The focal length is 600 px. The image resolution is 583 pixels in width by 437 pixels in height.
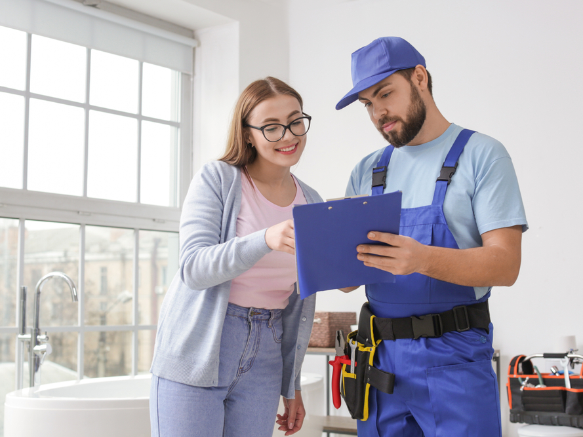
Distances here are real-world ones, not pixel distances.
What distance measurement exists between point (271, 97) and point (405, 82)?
0.34 m

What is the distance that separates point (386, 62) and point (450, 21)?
89.1 inches

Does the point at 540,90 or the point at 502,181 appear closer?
the point at 502,181

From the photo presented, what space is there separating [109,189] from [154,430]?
229cm

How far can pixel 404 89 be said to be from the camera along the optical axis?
147 centimetres

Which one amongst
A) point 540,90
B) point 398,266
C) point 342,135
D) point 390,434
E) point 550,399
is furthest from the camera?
point 342,135

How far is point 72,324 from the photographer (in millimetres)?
3168

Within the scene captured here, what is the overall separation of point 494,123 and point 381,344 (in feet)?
7.47

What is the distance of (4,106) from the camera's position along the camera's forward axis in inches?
119

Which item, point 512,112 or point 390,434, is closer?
point 390,434

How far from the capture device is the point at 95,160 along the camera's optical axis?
132 inches

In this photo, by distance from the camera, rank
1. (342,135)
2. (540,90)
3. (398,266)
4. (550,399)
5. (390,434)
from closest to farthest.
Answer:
(398,266), (390,434), (550,399), (540,90), (342,135)

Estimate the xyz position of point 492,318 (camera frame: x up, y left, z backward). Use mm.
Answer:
(-543, -1089, -3217)

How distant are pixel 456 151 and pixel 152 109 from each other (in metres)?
2.67

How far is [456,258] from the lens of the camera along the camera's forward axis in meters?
1.19

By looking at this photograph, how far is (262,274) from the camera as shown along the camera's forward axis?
4.54ft

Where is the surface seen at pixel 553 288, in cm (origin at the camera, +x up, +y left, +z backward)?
(-36, -136, -307)

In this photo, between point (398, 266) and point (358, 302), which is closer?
point (398, 266)

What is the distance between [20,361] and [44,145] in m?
1.12

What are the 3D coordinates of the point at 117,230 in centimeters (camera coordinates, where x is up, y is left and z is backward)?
(-7, 99, -342)

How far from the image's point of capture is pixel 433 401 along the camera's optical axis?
1252mm

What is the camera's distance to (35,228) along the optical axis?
10.1ft

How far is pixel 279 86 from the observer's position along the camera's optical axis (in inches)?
59.5
